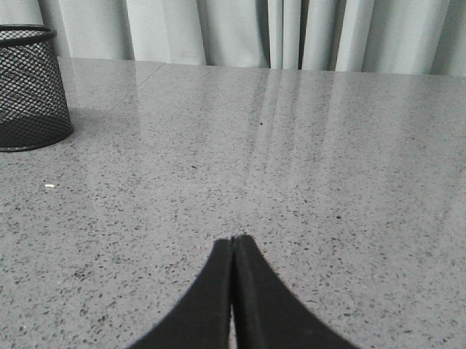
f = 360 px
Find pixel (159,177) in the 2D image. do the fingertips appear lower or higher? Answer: lower
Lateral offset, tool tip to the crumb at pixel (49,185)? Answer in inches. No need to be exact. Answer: left 6 inches
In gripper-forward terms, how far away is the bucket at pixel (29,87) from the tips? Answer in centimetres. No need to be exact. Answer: roughly 22 centimetres
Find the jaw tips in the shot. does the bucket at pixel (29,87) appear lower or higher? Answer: higher
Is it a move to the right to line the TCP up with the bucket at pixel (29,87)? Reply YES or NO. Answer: NO
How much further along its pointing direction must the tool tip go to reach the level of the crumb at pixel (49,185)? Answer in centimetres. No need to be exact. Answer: roughly 16 centimetres
